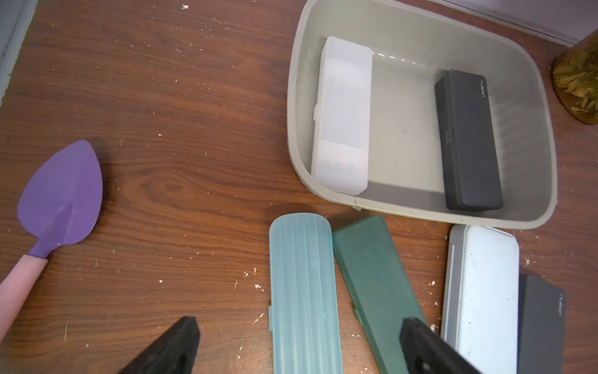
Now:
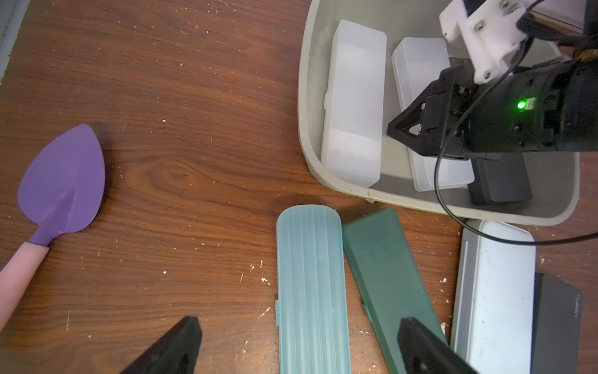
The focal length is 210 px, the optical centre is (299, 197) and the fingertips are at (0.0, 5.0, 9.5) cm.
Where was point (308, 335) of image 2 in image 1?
[300, 339]
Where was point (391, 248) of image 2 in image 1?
[379, 253]
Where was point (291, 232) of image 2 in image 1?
[283, 240]
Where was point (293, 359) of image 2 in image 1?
[286, 363]
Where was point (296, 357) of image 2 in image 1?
[289, 361]
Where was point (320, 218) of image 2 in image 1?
[311, 225]
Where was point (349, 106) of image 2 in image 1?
[337, 118]
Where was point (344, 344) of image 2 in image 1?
[335, 348]
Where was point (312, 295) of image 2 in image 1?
[304, 300]
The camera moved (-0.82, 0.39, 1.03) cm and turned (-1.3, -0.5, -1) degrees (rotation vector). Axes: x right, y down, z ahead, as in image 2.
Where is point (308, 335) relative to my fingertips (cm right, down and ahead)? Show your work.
In image 1: (300, 339)
Lens distortion: small
Corrected for the turn = (300, 339) rotated by (1.3, 0.5, 1) degrees = (299, 332)
Parallax in x = 299 - 308 = -9 px, too small to triangulate
Depth by eye ≈ 22.3 cm
Right of the camera ≈ 1.0 cm
Down from the camera ≈ 13.7 cm
Offset = (right, down, depth) - fingertips = (1.0, 13.7, 22.3) - (0.0, 5.0, 9.5) = (1.0, 8.7, 12.8) cm
Would the fingertips close on that exact spot? no
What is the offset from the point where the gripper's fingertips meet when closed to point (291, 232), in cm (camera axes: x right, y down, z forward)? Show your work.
In image 1: (283, 240)
Lens distortion: small
Corrected for the turn = (283, 240) rotated by (1.3, 0.5, 1) degrees = (284, 235)
Parallax in x = 284 - 291 = -7 px, too small to triangulate
Depth by eye ≈ 23.2 cm
Right of the camera ≈ -0.8 cm
Down from the camera ≈ 3.7 cm
Offset = (right, down, depth) - fingertips = (-0.8, 3.7, 23.2) - (0.0, 5.0, 9.5) = (-0.8, -1.3, 13.7) cm
Would the fingertips close on that exact spot? no
